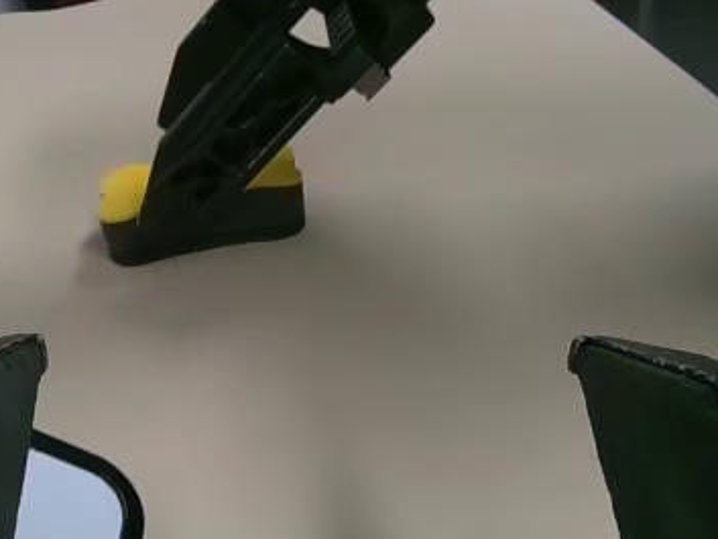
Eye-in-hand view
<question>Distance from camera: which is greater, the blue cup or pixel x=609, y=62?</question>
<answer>Not visible</answer>
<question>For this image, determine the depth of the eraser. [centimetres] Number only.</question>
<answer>26.5</answer>
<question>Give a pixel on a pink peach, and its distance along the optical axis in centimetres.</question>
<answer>Not found</answer>
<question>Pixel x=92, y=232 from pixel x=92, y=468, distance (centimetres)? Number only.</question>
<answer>13.2</answer>
